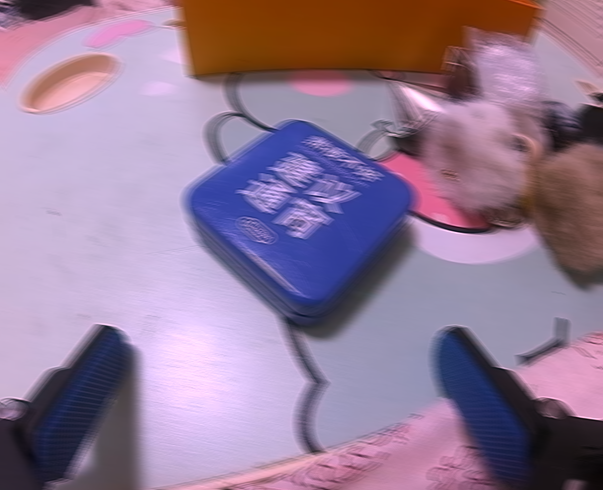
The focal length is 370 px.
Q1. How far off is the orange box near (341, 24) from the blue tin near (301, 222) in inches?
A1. approx. 6 inches

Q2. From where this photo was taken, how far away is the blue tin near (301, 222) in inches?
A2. approx. 5 inches

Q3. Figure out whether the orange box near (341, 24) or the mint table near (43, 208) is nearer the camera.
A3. the mint table

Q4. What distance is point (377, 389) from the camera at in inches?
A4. approx. 5 inches

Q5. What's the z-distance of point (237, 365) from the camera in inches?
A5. approx. 5 inches

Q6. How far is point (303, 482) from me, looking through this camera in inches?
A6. approx. 3 inches

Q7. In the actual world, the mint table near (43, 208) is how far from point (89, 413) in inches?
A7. approx. 5 inches

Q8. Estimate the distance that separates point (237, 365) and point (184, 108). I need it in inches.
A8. approx. 6 inches

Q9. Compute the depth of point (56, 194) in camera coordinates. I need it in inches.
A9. approx. 6 inches

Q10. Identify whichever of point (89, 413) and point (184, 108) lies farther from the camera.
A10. point (184, 108)

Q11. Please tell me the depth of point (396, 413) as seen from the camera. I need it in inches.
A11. approx. 4 inches

